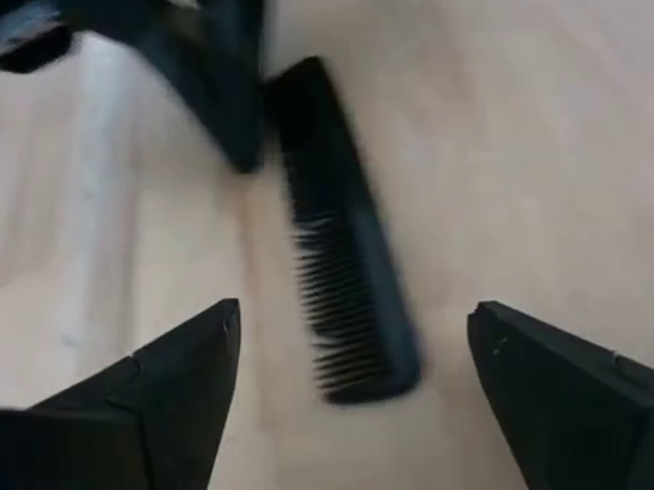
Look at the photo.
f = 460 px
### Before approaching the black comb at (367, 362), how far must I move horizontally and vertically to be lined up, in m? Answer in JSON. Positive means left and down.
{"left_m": -0.005, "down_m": 0.018}

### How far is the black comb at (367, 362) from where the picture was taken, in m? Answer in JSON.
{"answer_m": 0.123}

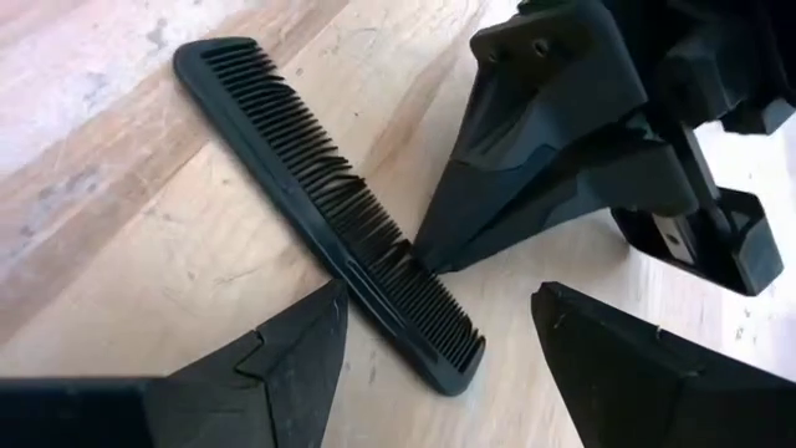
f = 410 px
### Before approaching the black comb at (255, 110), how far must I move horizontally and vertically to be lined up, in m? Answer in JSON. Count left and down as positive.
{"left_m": 0.053, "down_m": -0.047}

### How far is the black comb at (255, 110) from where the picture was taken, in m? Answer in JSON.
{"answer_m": 0.117}

